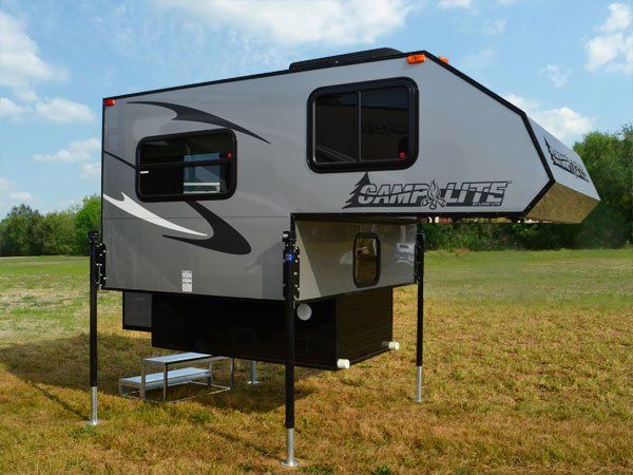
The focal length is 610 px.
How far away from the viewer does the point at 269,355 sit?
619cm

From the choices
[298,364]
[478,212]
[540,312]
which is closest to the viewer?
[478,212]

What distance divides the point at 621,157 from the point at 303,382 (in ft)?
166

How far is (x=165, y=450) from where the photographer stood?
5598 mm

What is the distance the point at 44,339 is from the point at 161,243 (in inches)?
257

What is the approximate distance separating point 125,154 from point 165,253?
1.30 m

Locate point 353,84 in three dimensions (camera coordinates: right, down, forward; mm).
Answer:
(330, -1345, 5352)

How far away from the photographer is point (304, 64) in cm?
577

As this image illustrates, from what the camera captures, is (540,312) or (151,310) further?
(540,312)

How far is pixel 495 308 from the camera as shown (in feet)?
49.0

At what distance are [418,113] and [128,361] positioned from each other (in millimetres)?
6812

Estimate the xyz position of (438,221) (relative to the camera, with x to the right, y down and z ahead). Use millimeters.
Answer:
(1241, -167, 6180)

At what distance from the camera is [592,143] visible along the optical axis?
53125 millimetres

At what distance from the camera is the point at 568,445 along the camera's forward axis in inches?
222

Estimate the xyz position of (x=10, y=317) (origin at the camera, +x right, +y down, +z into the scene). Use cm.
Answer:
(-749, 195, 1483)

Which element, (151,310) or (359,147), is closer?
(359,147)

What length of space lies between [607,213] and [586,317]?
124 ft

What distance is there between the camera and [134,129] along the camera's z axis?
6.79m

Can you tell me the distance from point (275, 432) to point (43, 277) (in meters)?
27.8

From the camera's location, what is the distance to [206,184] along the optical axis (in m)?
6.21

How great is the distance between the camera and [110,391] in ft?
25.8

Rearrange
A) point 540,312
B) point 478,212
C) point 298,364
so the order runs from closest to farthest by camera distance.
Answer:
point 478,212 → point 298,364 → point 540,312
